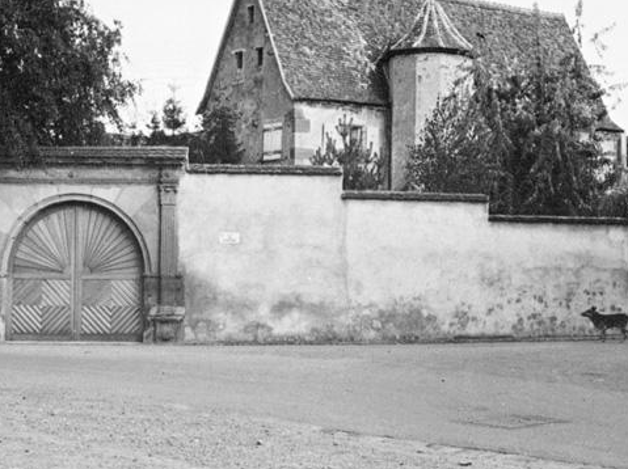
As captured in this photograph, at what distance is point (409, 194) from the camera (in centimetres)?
2235

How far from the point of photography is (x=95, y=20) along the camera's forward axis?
21.5 meters

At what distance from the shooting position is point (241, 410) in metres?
13.4

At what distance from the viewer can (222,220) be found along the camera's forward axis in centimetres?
2174

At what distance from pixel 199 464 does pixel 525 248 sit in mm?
13511

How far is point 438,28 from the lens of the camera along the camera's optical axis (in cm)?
3721

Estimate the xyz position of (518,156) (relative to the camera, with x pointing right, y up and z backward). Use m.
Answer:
(4.66, 1.78, -29.62)

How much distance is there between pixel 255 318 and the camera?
21.8 metres

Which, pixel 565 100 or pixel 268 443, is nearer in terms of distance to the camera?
pixel 268 443

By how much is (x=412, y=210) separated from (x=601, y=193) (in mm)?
9018

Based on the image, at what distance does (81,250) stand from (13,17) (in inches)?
162

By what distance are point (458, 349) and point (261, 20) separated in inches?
754

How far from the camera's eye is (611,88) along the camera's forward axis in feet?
106

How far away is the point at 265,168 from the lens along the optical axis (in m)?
21.8

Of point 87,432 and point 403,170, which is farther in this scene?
point 403,170

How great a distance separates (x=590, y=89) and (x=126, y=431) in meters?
22.5

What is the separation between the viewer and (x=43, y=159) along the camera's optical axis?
833 inches

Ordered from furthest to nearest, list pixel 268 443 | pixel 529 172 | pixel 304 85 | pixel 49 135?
pixel 304 85 → pixel 529 172 → pixel 49 135 → pixel 268 443

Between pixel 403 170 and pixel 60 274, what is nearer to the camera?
pixel 60 274

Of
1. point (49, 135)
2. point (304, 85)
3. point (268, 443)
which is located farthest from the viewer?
point (304, 85)

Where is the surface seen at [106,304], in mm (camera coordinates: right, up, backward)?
(-3428, -1159, -21731)

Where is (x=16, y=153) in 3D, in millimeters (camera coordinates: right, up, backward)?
(-4738, 1285, -20853)

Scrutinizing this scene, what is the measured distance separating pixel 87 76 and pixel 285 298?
490 cm
